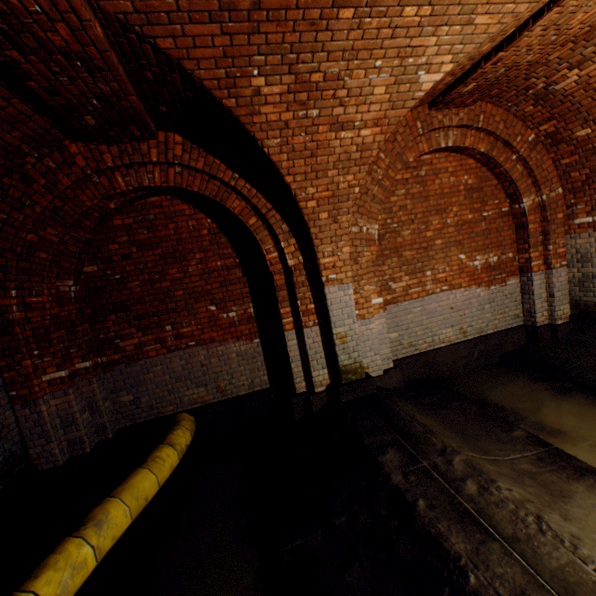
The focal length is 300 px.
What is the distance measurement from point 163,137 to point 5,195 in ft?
6.84

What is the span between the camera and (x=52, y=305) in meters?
4.22

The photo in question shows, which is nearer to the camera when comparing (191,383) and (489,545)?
(489,545)

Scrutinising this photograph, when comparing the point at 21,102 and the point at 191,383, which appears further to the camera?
the point at 191,383

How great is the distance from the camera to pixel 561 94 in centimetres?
450

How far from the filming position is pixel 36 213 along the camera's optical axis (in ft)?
12.7

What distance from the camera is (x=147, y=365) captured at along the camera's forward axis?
16.5ft

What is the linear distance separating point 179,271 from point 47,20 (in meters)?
3.29

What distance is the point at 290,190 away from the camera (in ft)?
13.3

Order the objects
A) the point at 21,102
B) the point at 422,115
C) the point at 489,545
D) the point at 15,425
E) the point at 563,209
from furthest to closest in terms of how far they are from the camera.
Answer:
the point at 563,209 → the point at 422,115 → the point at 15,425 → the point at 21,102 → the point at 489,545

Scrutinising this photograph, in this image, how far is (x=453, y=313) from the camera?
5867mm

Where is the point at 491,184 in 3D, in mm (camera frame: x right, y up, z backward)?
(3754, 2198, -5789)

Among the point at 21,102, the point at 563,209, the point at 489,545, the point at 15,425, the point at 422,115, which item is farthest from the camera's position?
the point at 563,209

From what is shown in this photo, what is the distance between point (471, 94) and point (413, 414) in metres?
4.82

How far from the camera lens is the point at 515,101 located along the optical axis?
16.0 feet

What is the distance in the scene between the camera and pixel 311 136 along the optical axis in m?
3.64

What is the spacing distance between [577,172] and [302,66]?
5336 millimetres

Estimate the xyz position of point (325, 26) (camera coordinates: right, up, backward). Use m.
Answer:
(0.25, 2.44, -2.68)

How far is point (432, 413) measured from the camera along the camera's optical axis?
4297 mm

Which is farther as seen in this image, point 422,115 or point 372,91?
point 422,115

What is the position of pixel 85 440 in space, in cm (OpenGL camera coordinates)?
(-314, -210, -440)

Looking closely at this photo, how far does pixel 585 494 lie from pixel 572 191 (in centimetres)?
514

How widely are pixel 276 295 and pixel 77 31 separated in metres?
3.55
